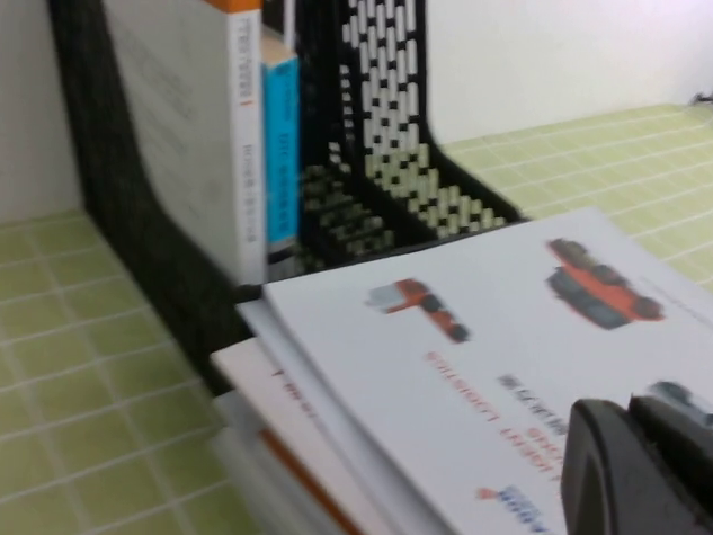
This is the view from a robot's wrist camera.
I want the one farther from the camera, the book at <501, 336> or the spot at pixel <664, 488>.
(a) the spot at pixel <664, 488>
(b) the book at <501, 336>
(b)

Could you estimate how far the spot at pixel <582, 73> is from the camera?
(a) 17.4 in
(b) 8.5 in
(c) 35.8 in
(c)

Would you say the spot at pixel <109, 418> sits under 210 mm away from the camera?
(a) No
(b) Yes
(a)

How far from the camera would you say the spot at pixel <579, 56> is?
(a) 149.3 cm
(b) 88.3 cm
(b)

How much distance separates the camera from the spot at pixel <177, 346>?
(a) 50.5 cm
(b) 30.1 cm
(a)

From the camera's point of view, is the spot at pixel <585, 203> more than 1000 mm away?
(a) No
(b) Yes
(a)

